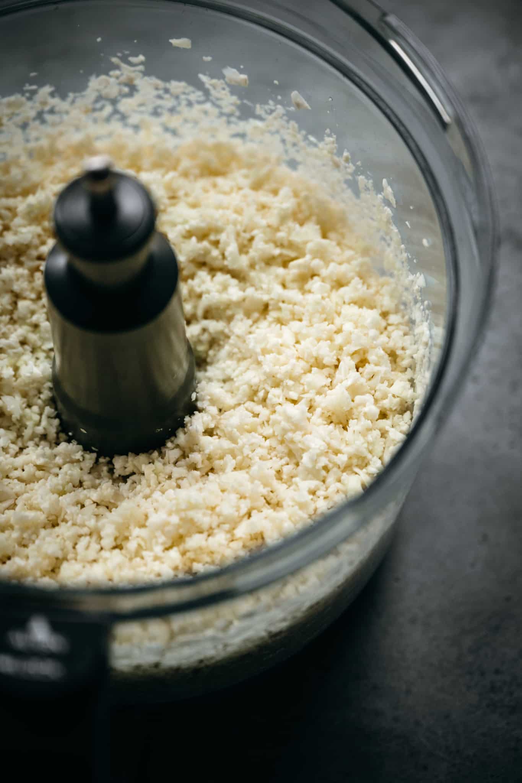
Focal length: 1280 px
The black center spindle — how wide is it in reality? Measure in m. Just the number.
0.047
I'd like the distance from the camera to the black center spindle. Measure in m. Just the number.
0.447
